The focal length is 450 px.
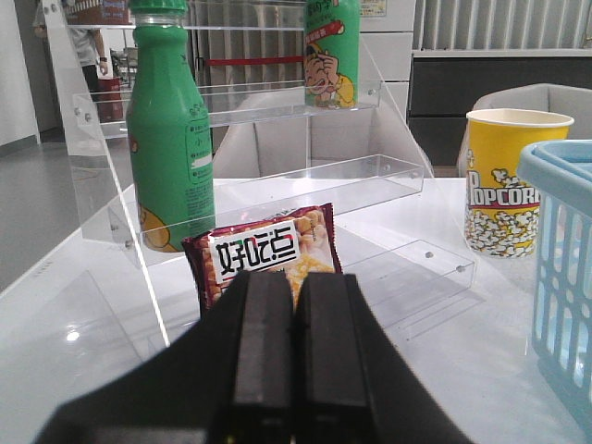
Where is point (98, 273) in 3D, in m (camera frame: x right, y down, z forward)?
(-0.245, 0.089, 0.564)

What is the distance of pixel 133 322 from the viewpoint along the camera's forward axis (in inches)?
18.34

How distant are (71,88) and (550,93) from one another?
1102mm

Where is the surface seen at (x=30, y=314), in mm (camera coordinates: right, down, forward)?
(-278, 119, 478)

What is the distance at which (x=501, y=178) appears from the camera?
560 mm

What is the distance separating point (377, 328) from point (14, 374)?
0.416m

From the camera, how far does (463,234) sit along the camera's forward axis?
2.212ft

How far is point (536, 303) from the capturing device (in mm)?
389

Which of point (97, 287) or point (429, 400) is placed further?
point (97, 287)

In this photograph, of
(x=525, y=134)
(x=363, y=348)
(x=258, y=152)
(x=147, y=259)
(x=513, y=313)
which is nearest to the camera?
(x=363, y=348)

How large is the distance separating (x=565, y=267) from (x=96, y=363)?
0.394 m

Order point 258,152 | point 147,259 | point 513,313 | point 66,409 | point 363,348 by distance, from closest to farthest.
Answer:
point 66,409, point 363,348, point 147,259, point 513,313, point 258,152

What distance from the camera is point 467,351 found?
421mm

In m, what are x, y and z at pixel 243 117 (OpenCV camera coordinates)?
(-0.055, -0.087, 0.468)

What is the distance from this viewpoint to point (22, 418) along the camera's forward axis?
0.347m

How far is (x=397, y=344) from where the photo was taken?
1.411ft

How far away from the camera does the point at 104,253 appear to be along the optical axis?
0.617 metres

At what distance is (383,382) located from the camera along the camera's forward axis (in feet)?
0.244

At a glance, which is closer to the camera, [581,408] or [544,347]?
[581,408]

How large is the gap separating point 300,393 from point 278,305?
1.03 inches

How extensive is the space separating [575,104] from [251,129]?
761 millimetres

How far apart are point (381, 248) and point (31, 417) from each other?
0.438 meters
